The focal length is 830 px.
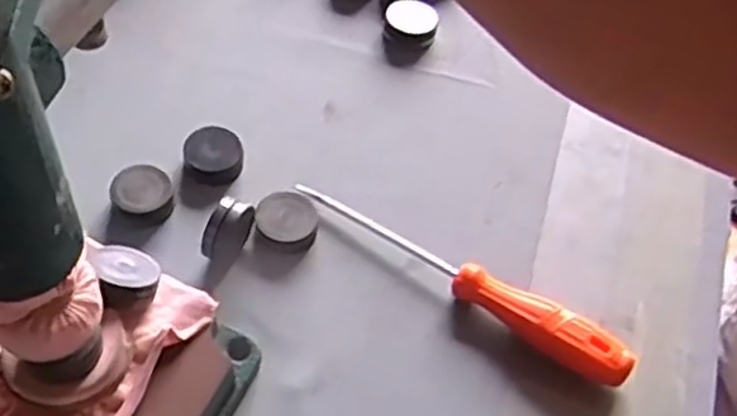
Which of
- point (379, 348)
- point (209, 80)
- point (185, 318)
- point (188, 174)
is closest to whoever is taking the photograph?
point (185, 318)

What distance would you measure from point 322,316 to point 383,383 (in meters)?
0.04

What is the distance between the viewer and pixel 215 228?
0.41m

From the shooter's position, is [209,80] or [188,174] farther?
[209,80]

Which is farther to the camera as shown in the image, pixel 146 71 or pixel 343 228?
pixel 146 71

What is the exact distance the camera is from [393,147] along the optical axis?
48.3 cm

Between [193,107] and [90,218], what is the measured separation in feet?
0.33

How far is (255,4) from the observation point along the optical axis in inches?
21.79

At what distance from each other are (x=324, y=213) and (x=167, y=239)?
8.6 cm

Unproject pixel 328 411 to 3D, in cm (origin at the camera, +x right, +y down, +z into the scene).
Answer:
(-1.9, 9.4, 38.0)

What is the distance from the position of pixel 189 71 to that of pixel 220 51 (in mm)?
26

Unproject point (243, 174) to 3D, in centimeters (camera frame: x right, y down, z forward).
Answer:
(-7.2, -1.9, 46.6)

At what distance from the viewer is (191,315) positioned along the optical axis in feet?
1.20

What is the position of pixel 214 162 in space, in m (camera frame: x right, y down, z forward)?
(-0.085, -0.024, 0.444)

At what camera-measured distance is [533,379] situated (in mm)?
402

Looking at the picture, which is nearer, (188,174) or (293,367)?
(293,367)

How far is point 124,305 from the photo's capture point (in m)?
0.35

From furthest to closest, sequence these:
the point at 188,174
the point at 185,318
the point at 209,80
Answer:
the point at 209,80, the point at 188,174, the point at 185,318

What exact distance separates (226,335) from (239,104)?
163 millimetres

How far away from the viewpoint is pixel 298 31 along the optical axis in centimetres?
54.0

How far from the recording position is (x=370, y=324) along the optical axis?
0.41 m

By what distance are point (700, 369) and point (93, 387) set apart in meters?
0.28

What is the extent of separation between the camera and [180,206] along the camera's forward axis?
441 millimetres
